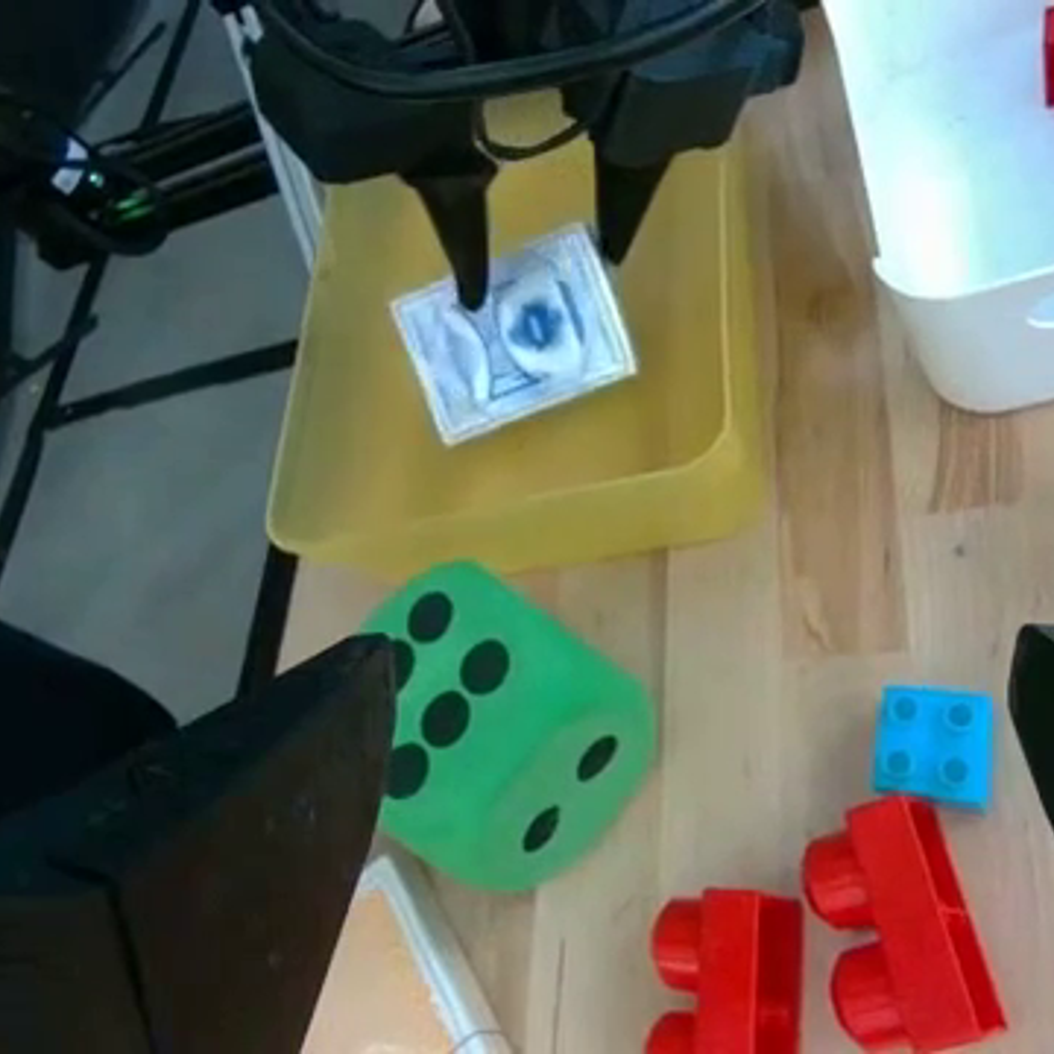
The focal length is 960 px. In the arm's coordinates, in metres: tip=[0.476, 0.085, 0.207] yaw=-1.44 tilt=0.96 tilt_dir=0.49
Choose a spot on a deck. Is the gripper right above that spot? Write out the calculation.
Deck: at (519, 338)
Spot straight below the gripper: (1000, 907)
Gap right in the image: about -0.144 m
Gap up in the image: about 0.224 m
Image right, in the arm's axes = (cos(yaw), sin(yaw)) = (cos(-1.44), sin(-1.44)) = (0.130, -0.991)
Image up, in the arm's axes = (-sin(yaw), cos(yaw)) = (0.991, 0.130)
Move = gap right * image right + gap up * image up = -0.144 * (0.130, -0.991) + 0.224 * (0.991, 0.130) = (0.203, 0.172) m
Goal = tip + move = (0.476, 0.085) + (0.203, 0.172) = (0.679, 0.257) m
Length of the move = sqrt(0.203^2 + 0.172^2) = 0.266 m
Lined up (within 0.02 m)? 0.266 >= 0.02, so no
